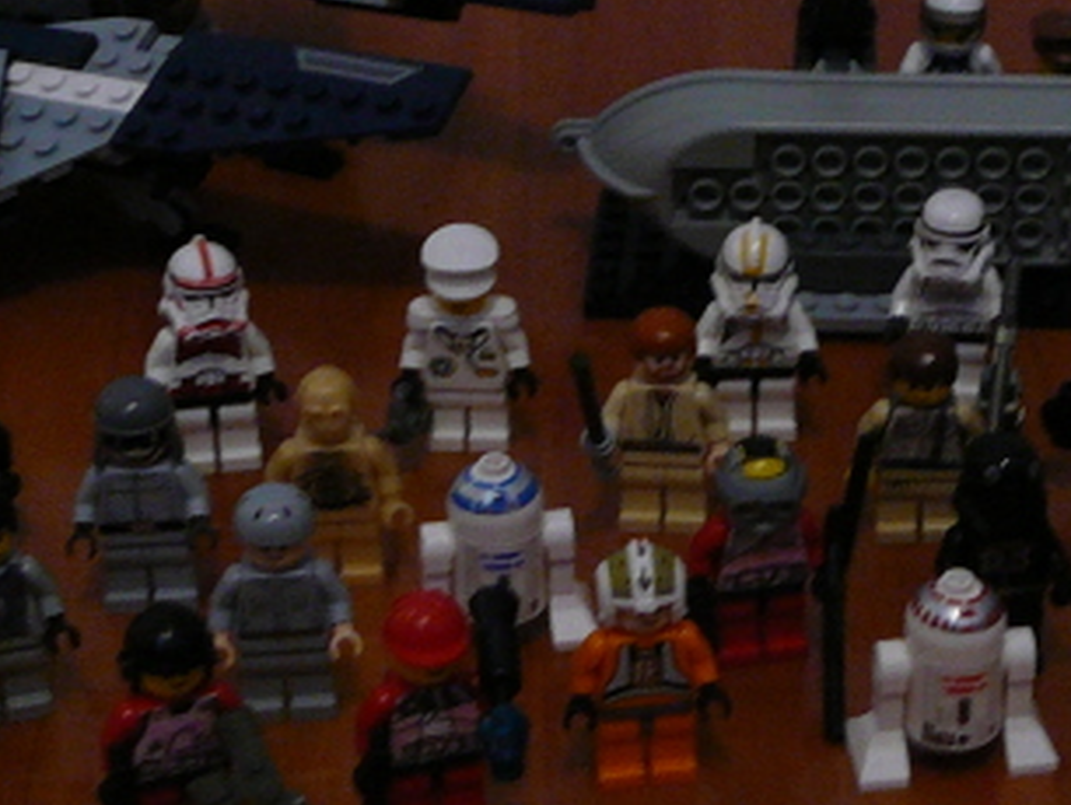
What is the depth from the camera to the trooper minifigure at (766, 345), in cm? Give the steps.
Edges: (758, 217), (787, 444)
Real span across the view ≈ 4.4 cm
Span in the image = √((787 - 758)² + (444 - 217)²) = 229 px
Focal length ≈ 2830 px
Distance from the camera = focal length × real span / span in the image = 2830 × 4.4 / 229 = 54.4 cm
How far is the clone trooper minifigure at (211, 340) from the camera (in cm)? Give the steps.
Edges: (174, 251), (255, 473)
Real span across the view ≈ 4.4 cm
Span in the image = √((255 - 174)² + (473 - 251)²) = 236 px
Distance from the camera = focal length × real span / span in the image = 2830 × 4.4 / 236 = 52.8 cm
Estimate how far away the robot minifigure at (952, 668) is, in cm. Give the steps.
Edges: (966, 569), (864, 790)
Real span across the view ≈ 3.9 cm
Span in the image = √((966 - 864)² + (790 - 569)²) = 243 px
Distance from the camera = focal length × real span / span in the image = 2830 × 3.9 / 243 = 45.4 cm
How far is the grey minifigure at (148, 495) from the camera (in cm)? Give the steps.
Edges: (157, 381), (123, 615)
Real span across the view ≈ 4.0 cm
Span in the image = √((157 - 123)² + (615 - 381)²) = 236 px
Distance from the camera = focal length × real span / span in the image = 2830 × 4.0 / 236 = 48.0 cm
